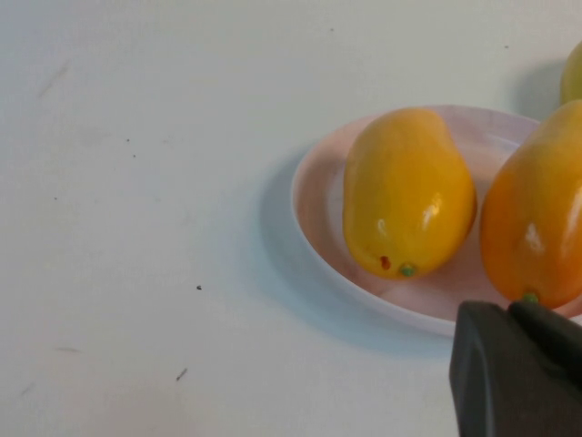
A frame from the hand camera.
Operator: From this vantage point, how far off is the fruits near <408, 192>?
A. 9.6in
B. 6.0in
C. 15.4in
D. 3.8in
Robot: A.
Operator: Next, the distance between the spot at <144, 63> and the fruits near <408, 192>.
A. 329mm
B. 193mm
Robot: A.
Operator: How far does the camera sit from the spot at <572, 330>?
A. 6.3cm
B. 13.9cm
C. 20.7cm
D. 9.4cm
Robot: D.
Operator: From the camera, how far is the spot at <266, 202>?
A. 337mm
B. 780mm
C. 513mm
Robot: A.
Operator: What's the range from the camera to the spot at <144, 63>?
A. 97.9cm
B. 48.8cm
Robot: B.
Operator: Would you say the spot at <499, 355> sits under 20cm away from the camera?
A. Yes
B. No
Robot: A.
